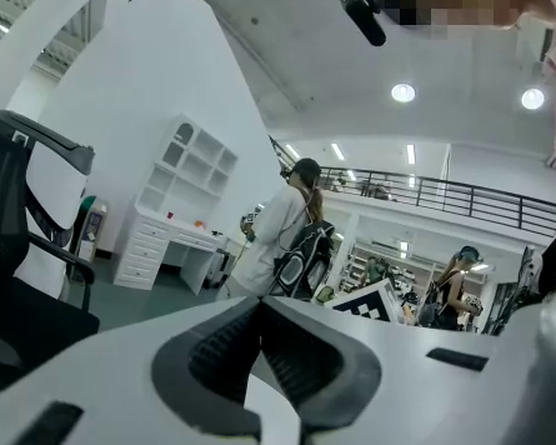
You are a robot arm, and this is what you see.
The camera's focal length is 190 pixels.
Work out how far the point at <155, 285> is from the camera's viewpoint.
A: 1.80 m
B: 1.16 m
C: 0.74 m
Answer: A
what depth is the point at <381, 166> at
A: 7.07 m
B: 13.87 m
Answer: A
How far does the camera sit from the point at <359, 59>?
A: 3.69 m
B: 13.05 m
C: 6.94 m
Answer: A
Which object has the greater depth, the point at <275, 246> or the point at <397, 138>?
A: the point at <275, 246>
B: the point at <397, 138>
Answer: B
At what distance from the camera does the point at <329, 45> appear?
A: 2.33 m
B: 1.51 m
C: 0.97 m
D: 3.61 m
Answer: D
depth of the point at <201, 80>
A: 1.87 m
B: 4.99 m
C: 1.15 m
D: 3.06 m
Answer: A
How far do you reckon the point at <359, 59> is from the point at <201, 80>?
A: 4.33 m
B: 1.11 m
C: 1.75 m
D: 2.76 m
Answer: A
